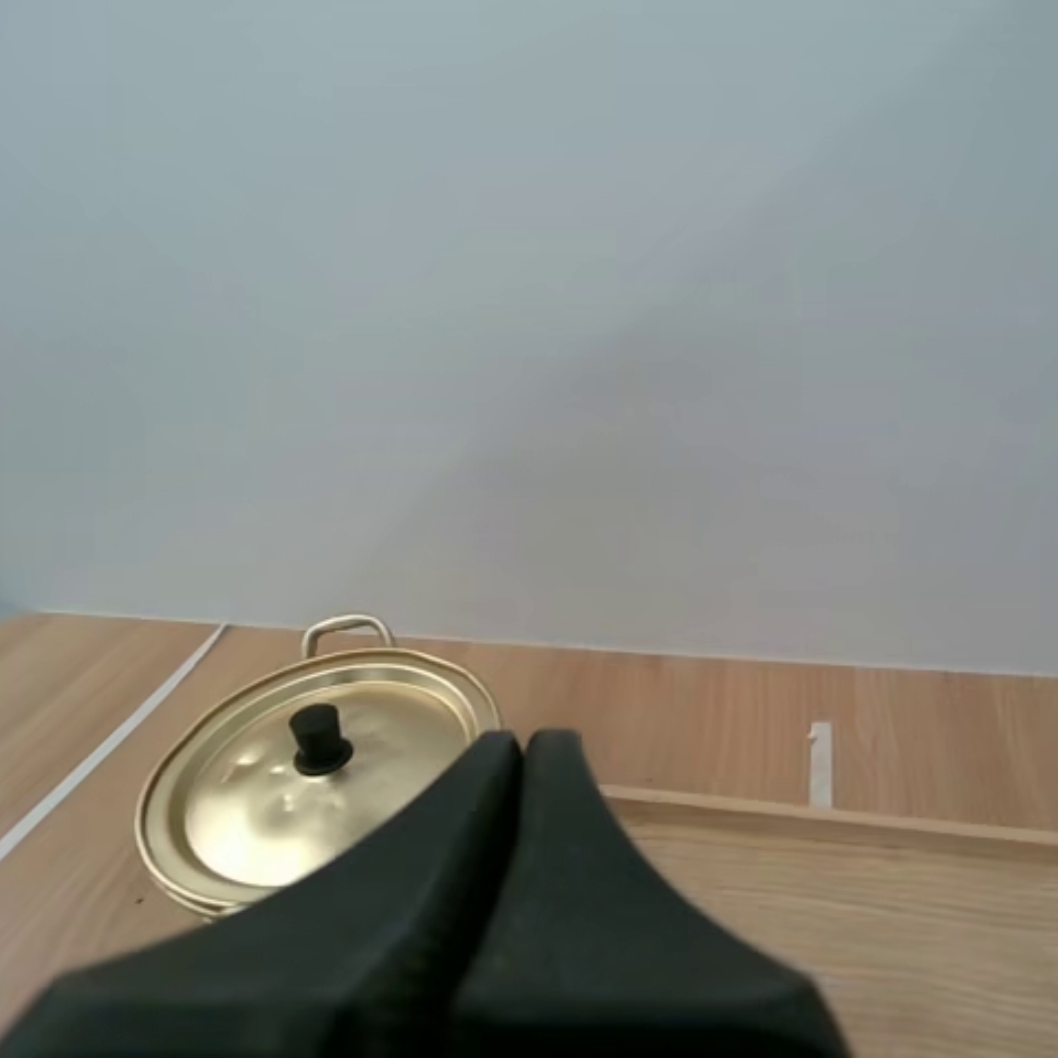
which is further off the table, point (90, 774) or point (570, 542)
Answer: point (570, 542)
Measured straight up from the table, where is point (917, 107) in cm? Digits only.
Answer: 32.7
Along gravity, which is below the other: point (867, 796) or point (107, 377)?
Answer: point (867, 796)
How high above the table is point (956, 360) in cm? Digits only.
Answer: 20.4
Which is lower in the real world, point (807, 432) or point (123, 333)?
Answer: point (807, 432)
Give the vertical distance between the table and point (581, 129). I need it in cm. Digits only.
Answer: 32.8
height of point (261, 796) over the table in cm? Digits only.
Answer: 7.3
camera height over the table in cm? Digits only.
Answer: 35.5
